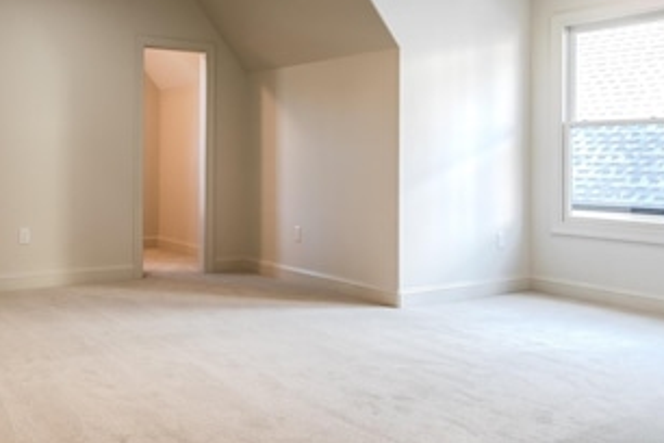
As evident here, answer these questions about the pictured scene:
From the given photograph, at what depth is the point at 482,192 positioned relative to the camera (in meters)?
5.61

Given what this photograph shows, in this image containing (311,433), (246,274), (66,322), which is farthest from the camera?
(246,274)

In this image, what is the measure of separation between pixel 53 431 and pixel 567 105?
14.6 feet

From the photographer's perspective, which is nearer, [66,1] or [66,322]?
[66,322]

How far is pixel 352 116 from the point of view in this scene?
546cm

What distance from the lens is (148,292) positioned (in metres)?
5.30

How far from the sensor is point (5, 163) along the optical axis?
16.7 ft

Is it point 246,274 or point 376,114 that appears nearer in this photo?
point 376,114

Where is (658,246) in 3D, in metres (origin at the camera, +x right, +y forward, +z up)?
(2.16, 5.18, -0.14)

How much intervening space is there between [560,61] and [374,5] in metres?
1.66

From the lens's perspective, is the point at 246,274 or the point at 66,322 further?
the point at 246,274

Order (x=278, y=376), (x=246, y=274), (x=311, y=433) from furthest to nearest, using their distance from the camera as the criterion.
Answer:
(x=246, y=274) > (x=278, y=376) > (x=311, y=433)

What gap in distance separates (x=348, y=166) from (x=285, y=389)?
2.57 metres

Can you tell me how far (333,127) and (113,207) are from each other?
1884 millimetres

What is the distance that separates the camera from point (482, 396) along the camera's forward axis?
10.9 ft

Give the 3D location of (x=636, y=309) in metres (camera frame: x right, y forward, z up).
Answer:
(2.04, 5.27, -0.57)

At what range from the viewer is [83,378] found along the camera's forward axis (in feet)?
10.7

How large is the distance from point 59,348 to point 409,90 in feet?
9.50

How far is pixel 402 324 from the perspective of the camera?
4.61m

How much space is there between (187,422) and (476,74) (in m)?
3.66

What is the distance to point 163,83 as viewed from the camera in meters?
7.80

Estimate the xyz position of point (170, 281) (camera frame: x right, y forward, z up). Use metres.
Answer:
(-1.32, 5.75, -0.48)

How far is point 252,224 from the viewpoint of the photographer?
6549 millimetres
